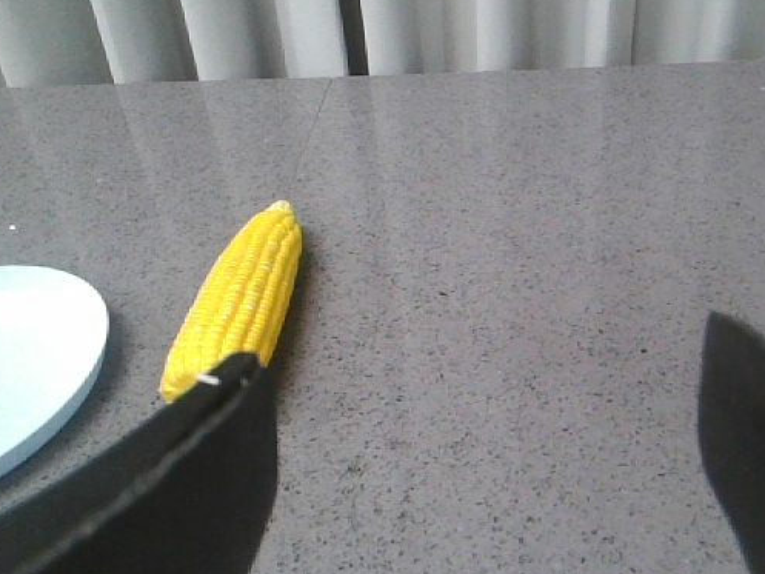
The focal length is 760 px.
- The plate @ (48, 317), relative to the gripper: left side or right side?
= left
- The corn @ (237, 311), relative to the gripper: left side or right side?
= left
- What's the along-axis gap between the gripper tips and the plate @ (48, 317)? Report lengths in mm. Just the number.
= 299
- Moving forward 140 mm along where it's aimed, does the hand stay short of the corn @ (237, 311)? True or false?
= true
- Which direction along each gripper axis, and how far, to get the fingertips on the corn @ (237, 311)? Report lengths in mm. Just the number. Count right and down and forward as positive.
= [-128, 123, 246]
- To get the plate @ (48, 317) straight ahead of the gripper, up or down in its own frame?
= down
